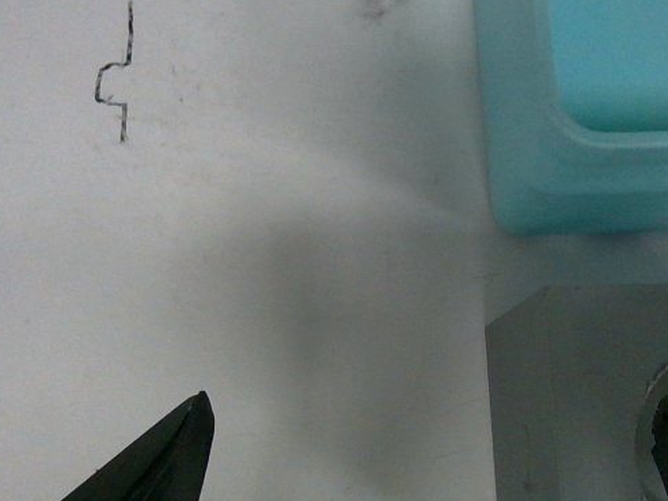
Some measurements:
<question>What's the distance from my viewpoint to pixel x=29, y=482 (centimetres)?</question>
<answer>The camera is 21.2 centimetres from pixel x=29, y=482.</answer>
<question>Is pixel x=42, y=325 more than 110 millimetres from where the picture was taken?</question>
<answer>yes</answer>
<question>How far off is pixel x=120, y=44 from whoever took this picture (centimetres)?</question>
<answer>I'd say 26.1 centimetres.</answer>
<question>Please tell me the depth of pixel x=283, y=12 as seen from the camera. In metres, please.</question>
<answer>It's roughly 0.259 metres from the lens.</answer>
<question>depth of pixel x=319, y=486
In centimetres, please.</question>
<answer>Estimated at 20.2 centimetres.</answer>
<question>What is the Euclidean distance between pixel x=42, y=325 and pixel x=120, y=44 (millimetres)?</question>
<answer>131 millimetres or so.</answer>
